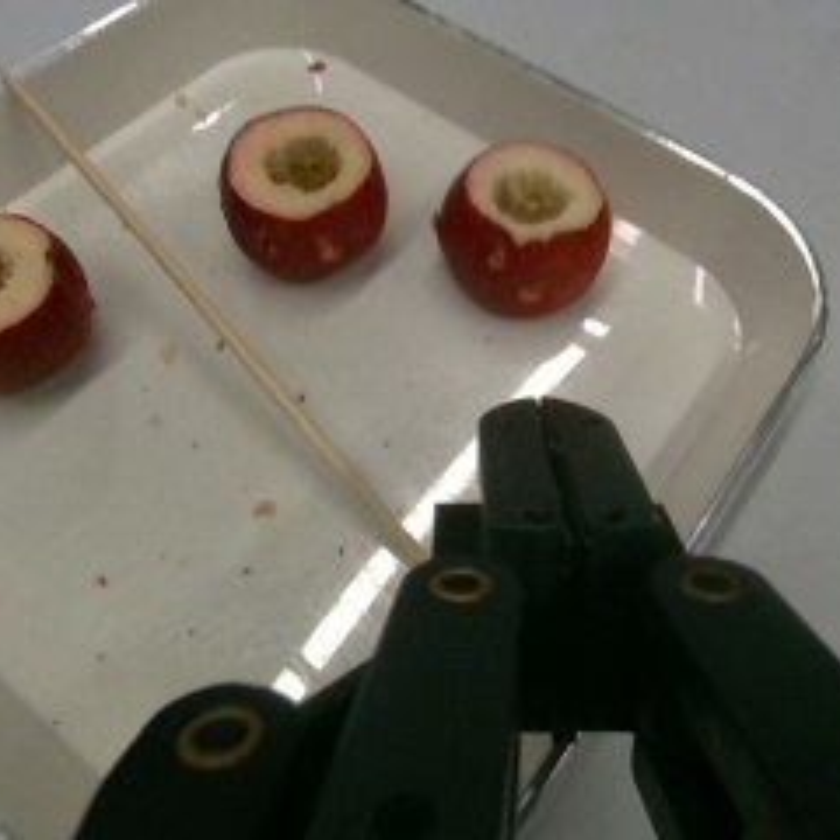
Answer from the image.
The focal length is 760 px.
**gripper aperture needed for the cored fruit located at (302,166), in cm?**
2.8cm.

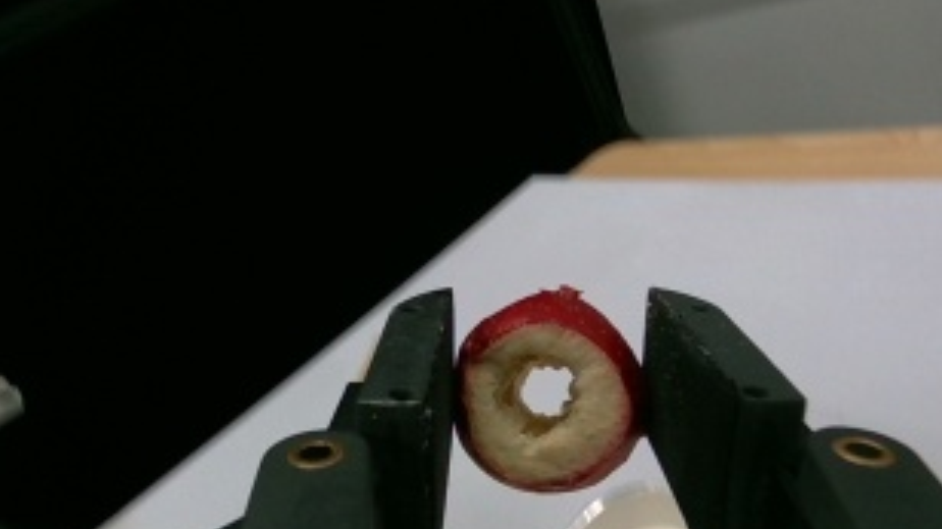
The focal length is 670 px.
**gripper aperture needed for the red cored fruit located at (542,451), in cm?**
2.3cm.

